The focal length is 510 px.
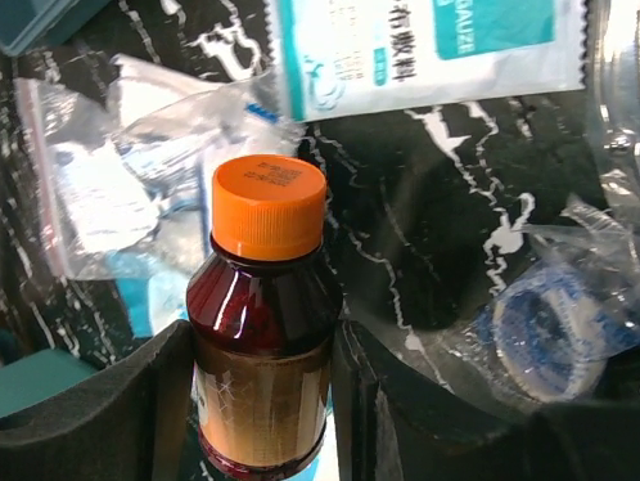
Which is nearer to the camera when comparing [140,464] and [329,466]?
[140,464]

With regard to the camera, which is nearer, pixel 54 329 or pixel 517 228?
pixel 517 228

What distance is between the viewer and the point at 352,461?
101 mm

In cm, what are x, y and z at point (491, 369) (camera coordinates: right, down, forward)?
(5.9, 4.4, 17.4)

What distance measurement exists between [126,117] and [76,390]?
16.9 cm

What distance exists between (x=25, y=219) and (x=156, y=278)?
23.0 cm

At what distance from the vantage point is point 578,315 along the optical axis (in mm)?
132

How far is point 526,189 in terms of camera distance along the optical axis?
5.99 inches

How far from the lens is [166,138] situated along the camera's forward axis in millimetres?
181

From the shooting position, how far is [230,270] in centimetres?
12.5

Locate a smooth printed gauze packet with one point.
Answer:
(431, 25)

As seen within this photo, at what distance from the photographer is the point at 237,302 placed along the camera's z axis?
0.409ft

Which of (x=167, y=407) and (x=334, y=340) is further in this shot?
(x=334, y=340)

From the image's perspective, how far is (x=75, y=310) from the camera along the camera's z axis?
1.262 ft

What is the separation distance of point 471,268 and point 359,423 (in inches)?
3.59

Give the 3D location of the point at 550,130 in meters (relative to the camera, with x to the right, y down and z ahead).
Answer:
(0.063, -0.030, 0.144)

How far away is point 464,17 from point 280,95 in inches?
2.94

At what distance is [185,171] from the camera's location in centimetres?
18.4
